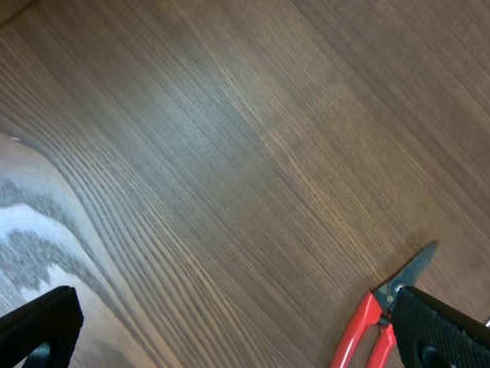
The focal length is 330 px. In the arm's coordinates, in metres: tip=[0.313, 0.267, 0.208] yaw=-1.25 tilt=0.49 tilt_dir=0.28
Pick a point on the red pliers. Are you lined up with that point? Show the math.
Red pliers: at (374, 310)
Where the gripper would land: (233, 228)
Offset right in the picture ≈ 0.131 m
Offset up in the picture ≈ -0.074 m
Picture right, in the arm's axes = (cos(yaw), sin(yaw)) = (cos(-1.25), sin(-1.25)) = (0.315, -0.949)
Picture up, in the arm's axes = (-sin(yaw), cos(yaw)) = (0.949, 0.315)
Move = offset right × picture right + offset up × picture up = 0.131 × (0.315, -0.949) + (-0.074) × (0.949, 0.315) = (-0.029, -0.148) m
Goal = tip + move = (0.313, 0.267) + (-0.029, -0.148) = (0.284, 0.119) m
Distance to move = √((-0.029)² + (-0.148)²) = 0.151 m
Lined up (within 0.02 m)? 0.151 ≥ 0.02, so no
